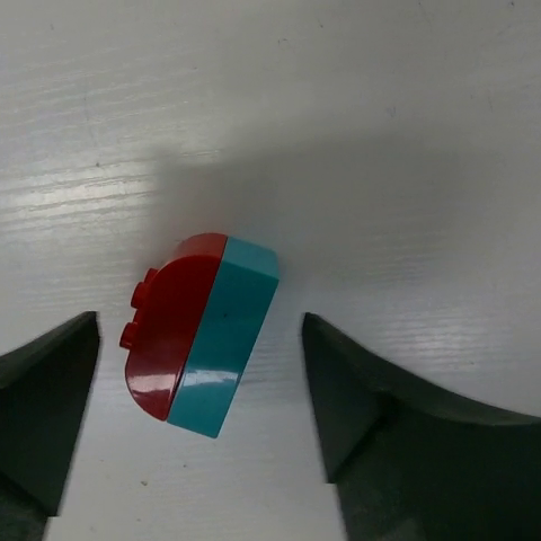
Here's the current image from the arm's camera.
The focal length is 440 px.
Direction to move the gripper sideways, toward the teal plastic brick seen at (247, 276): right.
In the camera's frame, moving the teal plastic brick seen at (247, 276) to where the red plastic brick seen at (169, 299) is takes 2.4 centimetres to the left, 0.7 centimetres down and 0.5 centimetres forward.
